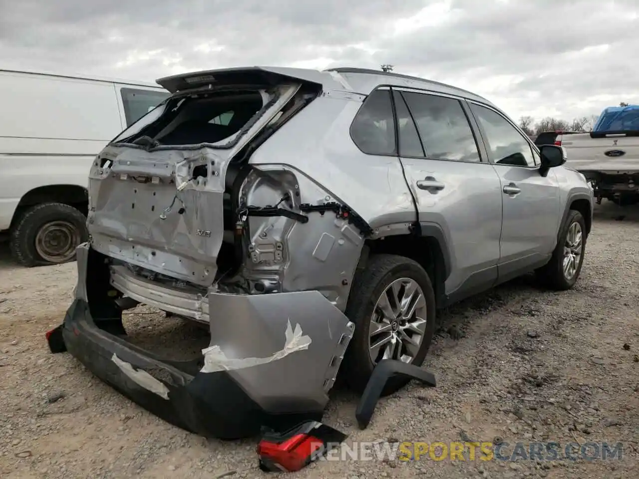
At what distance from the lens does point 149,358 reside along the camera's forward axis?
8.72 ft

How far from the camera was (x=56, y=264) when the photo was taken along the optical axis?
244 inches

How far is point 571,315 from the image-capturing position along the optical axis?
449 cm

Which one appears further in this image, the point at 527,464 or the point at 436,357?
the point at 436,357

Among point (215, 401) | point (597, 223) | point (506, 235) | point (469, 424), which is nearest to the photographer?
point (215, 401)

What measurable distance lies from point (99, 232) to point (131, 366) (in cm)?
91

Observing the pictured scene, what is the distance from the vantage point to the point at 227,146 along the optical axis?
241 cm

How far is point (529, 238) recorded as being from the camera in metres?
4.29

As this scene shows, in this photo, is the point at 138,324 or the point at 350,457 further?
the point at 138,324

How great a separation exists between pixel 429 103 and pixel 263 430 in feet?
7.76

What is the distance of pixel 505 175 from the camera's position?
3969 millimetres

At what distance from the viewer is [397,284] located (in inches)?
118

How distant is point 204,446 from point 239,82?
193cm

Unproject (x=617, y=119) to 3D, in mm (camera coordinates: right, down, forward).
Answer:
(6744, -2726, 11734)

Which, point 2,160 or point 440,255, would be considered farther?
point 2,160

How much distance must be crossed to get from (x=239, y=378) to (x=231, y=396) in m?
0.09

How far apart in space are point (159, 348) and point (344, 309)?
167 centimetres

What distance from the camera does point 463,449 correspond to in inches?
101

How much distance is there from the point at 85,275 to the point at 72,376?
2.11 ft

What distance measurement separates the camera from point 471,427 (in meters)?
2.76

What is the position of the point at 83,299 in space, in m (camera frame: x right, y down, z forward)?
(-1.49, 0.38, 3.28)

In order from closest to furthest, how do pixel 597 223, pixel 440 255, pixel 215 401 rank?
pixel 215 401 → pixel 440 255 → pixel 597 223

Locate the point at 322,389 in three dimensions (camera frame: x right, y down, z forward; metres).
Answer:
(0.02, 0.74, 2.54)
